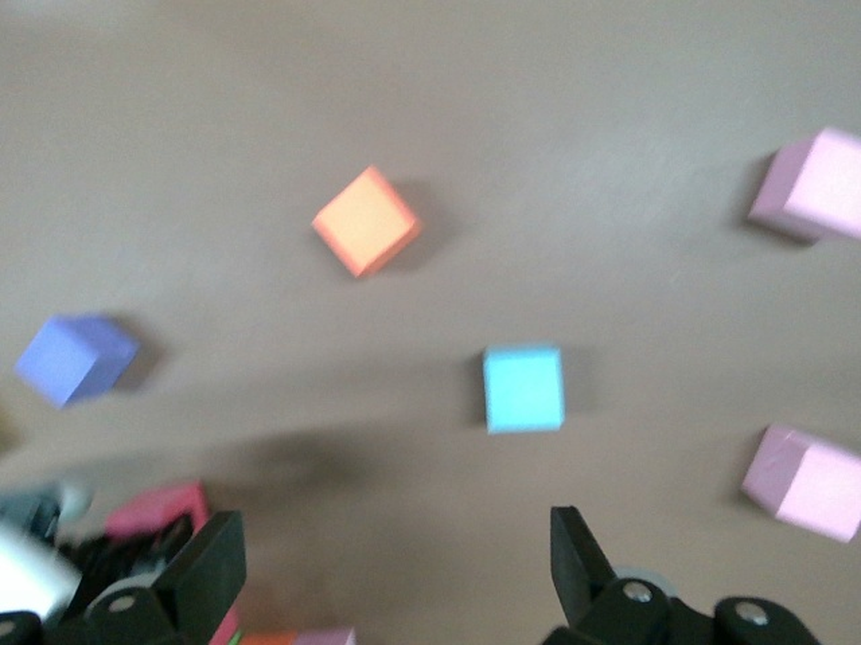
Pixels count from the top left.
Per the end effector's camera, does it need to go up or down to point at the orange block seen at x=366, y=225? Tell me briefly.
Direction: up.
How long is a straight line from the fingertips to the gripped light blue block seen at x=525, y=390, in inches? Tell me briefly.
Around 10.8 inches, I'd say.
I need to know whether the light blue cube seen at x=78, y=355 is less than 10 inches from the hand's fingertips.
no
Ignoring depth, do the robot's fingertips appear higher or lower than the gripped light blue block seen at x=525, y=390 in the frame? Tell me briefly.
In the frame, the robot's fingertips appear lower than the gripped light blue block seen at x=525, y=390.
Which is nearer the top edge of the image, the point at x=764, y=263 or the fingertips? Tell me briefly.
The point at x=764, y=263 is closer to the top edge than the fingertips.
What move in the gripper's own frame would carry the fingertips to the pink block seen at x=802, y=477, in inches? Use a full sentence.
Shift 11.9 inches to the right, 3.4 inches down and 9.0 inches forward.
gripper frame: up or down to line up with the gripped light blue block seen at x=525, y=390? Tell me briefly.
Move down.
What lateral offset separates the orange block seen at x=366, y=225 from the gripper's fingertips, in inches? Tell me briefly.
Around 1.6 inches to the left.
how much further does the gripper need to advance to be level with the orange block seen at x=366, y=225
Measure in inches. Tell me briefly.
Around 10.9 inches to go.
